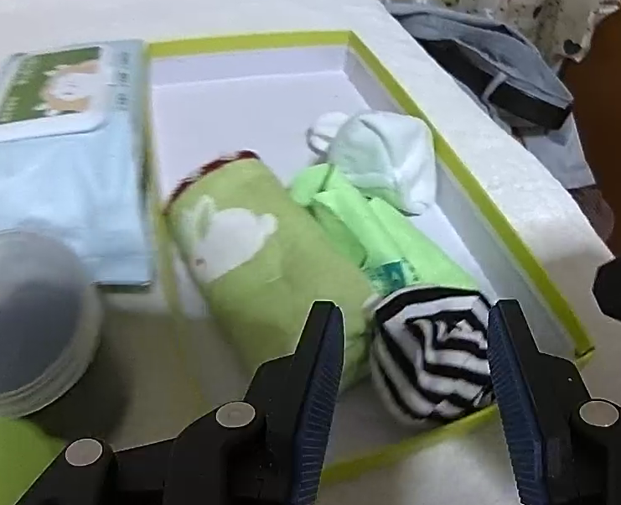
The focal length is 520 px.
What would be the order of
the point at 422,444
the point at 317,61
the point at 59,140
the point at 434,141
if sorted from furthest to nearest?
the point at 317,61 > the point at 434,141 > the point at 59,140 > the point at 422,444

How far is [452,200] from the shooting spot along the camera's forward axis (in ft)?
0.886

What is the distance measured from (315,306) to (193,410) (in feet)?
0.343

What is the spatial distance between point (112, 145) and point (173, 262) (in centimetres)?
5.5

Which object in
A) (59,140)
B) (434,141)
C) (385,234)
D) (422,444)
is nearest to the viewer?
(422,444)

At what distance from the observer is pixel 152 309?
0.734 ft

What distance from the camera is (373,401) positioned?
0.203 m

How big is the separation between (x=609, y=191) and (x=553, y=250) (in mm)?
872

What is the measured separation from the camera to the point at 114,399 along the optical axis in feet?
0.637

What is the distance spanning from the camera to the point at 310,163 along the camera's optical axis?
0.980 feet

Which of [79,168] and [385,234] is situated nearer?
[79,168]

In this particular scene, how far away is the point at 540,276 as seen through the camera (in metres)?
0.214

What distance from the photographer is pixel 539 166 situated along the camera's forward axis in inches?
12.63

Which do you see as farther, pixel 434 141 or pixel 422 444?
pixel 434 141

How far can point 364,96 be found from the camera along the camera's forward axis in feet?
1.150

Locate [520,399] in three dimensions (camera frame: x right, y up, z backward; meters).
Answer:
(0.036, -0.027, -0.084)

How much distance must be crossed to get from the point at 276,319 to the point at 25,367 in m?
0.093

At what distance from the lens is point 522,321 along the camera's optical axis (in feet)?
0.343

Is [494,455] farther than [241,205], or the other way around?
[241,205]

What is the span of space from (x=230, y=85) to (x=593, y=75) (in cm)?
89.8

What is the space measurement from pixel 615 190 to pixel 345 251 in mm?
983

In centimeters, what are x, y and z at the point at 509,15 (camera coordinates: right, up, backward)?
(36.9, 44.9, -85.5)

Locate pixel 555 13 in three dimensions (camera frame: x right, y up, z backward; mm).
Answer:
(470, 465, -852)
